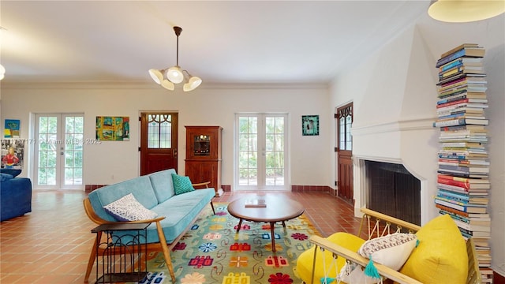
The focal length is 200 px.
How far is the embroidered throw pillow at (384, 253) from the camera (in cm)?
108.1
